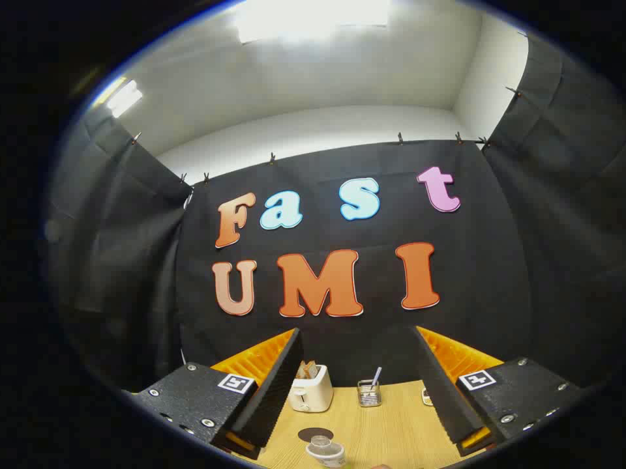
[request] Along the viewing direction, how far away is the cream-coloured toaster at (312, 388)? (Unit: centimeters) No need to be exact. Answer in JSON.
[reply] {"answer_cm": 45}
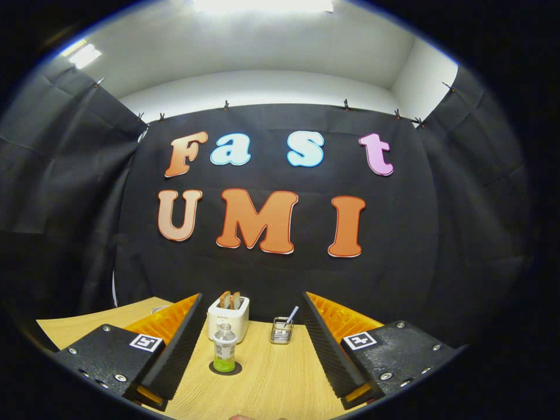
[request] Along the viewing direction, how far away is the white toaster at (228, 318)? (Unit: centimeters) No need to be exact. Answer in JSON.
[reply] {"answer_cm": 48}
